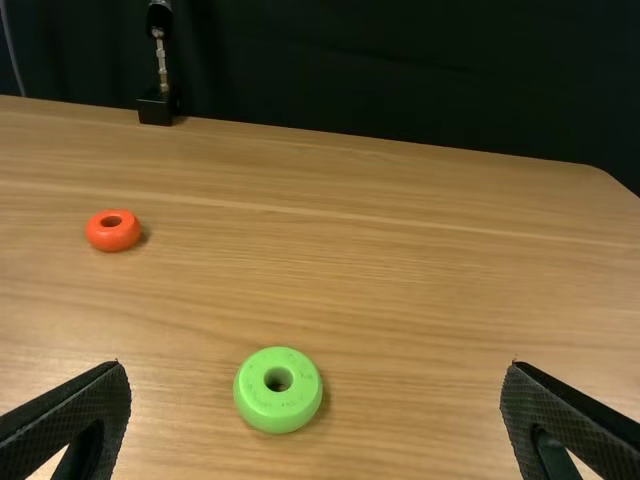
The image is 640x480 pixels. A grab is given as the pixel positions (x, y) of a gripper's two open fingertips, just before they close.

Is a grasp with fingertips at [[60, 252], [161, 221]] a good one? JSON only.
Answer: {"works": true}

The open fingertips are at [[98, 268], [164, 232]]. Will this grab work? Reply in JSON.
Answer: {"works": false, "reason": "slips"}

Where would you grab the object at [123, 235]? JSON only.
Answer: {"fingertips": [[74, 244], [154, 229]]}

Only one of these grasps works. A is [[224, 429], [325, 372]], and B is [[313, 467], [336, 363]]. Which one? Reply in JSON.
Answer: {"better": "A", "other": "slips"}

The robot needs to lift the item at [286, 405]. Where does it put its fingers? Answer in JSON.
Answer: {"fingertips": [[216, 391], [337, 401]]}

